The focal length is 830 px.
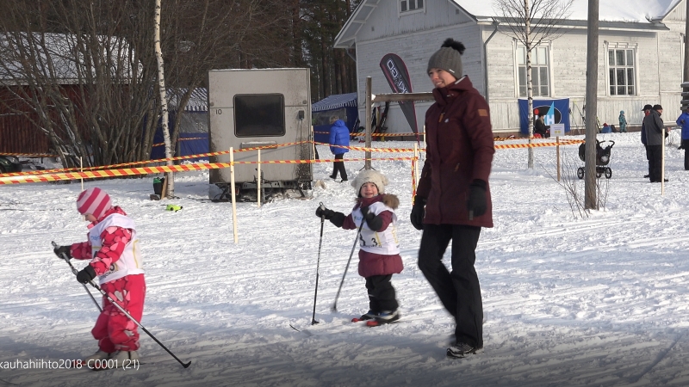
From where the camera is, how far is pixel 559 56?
1291 inches

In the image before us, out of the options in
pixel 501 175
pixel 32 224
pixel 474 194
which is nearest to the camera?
pixel 474 194

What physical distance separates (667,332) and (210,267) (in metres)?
5.18

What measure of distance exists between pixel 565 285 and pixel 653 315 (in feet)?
4.29

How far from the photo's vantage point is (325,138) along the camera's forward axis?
1508 inches

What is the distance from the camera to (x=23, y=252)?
35.5ft

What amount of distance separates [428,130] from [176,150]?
963 inches

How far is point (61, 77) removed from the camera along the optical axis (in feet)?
78.8

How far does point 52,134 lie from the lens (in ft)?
76.3

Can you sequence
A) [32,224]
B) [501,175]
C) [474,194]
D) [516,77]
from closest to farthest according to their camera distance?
[474,194], [32,224], [501,175], [516,77]

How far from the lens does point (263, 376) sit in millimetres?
4645

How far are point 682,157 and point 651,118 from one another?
6.46 meters

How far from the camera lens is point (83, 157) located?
77.4 feet

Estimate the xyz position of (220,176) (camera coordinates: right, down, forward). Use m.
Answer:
(-2.48, -0.34, 16.61)

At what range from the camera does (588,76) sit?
41.9 feet

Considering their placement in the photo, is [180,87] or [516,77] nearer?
[180,87]

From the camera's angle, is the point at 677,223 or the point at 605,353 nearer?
the point at 605,353

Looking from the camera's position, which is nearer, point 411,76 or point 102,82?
point 102,82

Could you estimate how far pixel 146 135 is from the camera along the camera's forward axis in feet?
78.2

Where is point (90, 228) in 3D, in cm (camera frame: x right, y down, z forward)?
(-161, 22, 525)

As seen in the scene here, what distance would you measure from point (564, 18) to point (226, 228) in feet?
72.8

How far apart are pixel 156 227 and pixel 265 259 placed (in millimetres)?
4074

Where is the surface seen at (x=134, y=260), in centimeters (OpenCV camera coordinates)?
(-130, 41, 514)
